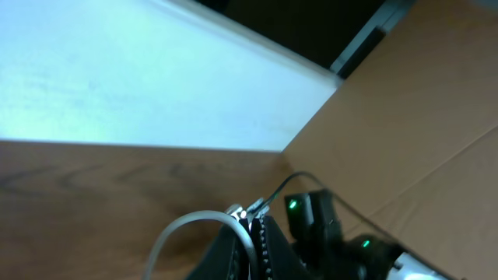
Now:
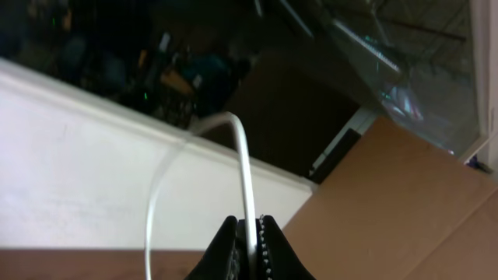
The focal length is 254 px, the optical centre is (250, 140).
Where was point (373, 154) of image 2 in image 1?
[418, 37]
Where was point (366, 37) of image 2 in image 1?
out of view
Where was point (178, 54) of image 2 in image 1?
out of view
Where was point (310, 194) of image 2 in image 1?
[334, 89]
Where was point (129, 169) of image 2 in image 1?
[118, 45]
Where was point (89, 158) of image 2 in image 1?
[62, 25]
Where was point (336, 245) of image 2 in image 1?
[361, 143]
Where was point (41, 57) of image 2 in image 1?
out of view
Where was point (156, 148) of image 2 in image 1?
[148, 16]
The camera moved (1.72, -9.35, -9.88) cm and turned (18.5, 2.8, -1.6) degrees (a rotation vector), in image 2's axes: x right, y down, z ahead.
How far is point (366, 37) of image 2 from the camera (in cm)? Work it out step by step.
In image 1: out of view, so can't triangulate
Estimated depth: about 291.3 cm
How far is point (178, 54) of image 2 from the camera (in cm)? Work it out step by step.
In image 1: out of view, so can't triangulate
Estimated depth: about 213.7 cm
